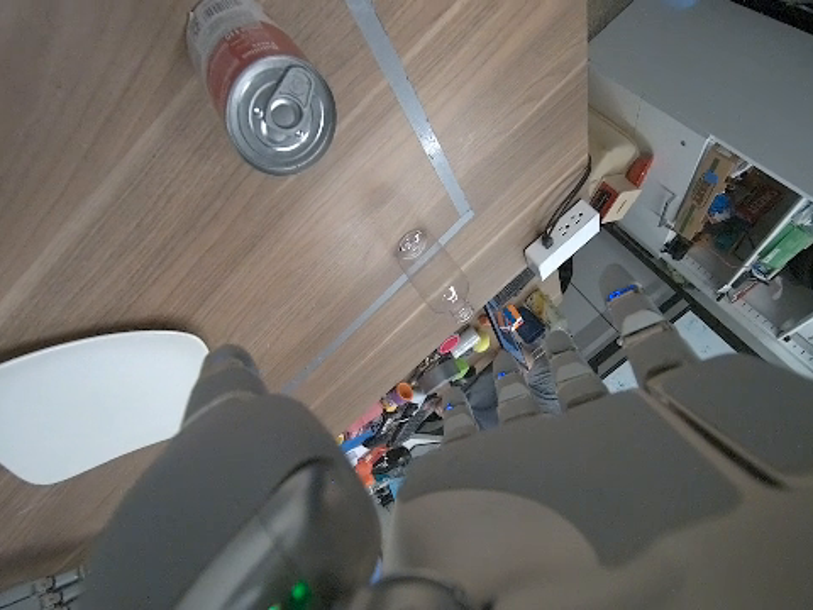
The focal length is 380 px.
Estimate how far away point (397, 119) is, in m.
0.387
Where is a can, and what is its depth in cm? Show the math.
Pixel: (271, 95)
Edges: (213, 104), (306, 58)
Size in the image = √((306 − 213)² + (104 − 58)²) = 104 px
Physical size ≈ 5.8 cm
Depth = focal length × physical size ÷ size in the image = 380 × 5.8 ÷ 104 = 21.2 cm
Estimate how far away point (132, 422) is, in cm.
46.2
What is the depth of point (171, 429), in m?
0.508
